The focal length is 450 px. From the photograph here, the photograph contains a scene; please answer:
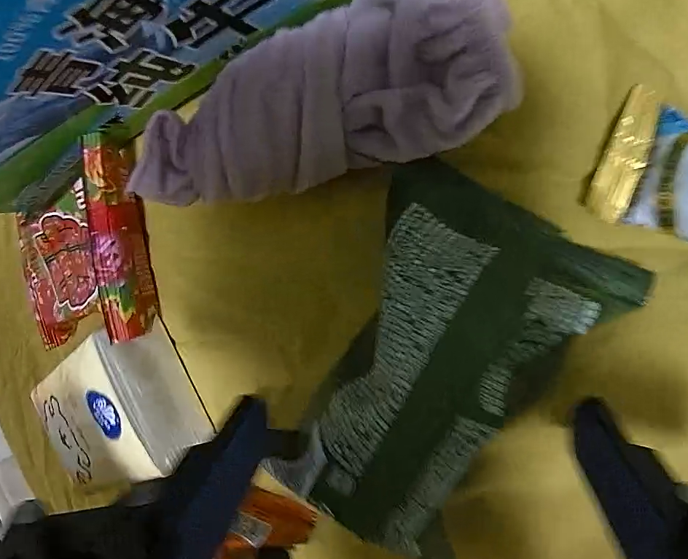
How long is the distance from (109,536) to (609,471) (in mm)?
103

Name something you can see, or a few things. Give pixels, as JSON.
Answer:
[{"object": "orange packet", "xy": [248, 545]}, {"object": "green packet", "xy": [459, 339]}, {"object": "purple cloth", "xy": [364, 93]}, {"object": "tissue pack", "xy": [108, 407]}]

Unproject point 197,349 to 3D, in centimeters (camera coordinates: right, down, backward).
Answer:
(-6.1, 2.8, -17.8)

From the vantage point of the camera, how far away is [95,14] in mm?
84

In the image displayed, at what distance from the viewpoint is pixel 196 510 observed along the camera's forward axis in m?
0.078

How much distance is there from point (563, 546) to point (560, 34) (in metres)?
0.189

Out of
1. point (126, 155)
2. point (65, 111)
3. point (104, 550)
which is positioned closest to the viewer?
point (104, 550)

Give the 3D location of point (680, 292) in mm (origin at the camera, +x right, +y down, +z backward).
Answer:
(109, 4, -118)

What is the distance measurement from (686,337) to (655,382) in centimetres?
1.9

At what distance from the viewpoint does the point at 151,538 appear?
7.0 cm

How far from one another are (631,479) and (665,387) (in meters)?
0.073

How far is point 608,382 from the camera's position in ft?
0.423

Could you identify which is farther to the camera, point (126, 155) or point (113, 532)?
point (126, 155)

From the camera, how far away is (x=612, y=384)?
0.128 m

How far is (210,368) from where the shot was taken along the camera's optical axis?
17.7 centimetres

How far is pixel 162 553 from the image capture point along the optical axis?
6.7 cm

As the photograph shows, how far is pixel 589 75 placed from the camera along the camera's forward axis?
120mm
